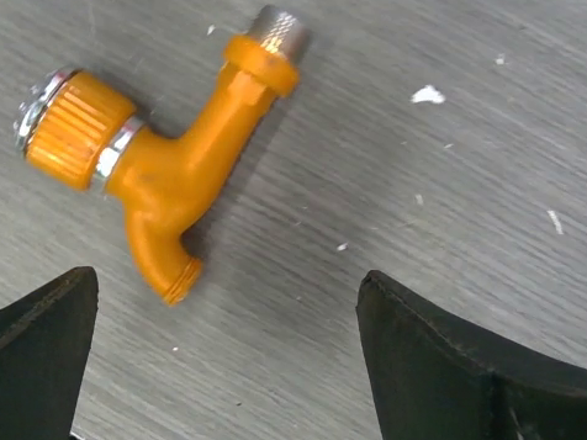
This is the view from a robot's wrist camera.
I want to know how far pixel (38,131) is from the camera.
=> The z-distance from the camera to pixel (38,131) is 6.4 in.
Not the pixel distance, the real one: how far is pixel (20,90) from pixel (110,380)?
=> Pixel (20,90) and pixel (110,380) are 4.8 in apart.
Need depth of pixel (355,280) from the camera.
=> The distance from the camera to pixel (355,280) comes out to 8.1 in.
what depth is pixel (20,90) at
=> In camera coordinates, pixel (20,90) has a depth of 7.8 in.
